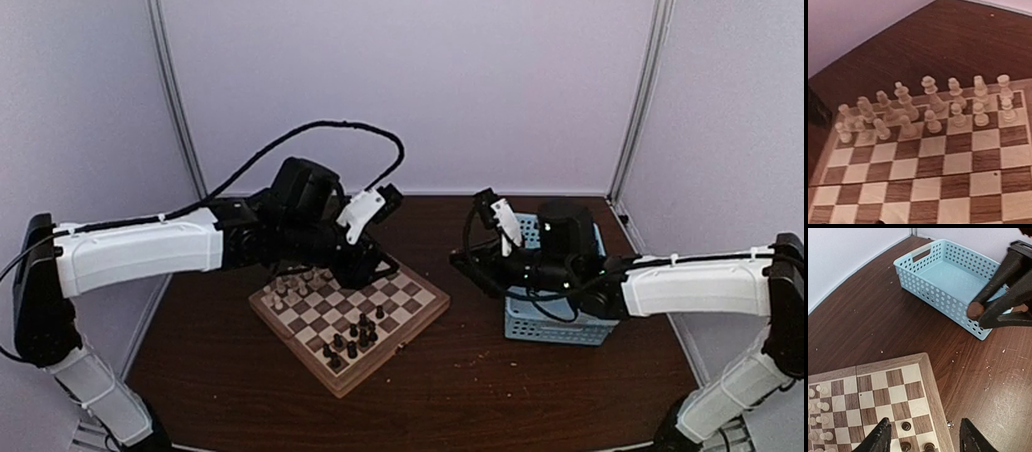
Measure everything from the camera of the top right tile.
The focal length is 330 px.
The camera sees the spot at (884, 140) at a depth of 0.404 m.
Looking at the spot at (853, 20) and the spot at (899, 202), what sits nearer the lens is the spot at (899, 202).
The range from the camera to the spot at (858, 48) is 0.696 m.
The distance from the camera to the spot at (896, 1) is 0.788 m.
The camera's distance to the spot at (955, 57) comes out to 0.546 m.
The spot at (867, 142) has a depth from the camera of 0.411 m.
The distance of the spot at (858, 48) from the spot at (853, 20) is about 0.092 m.
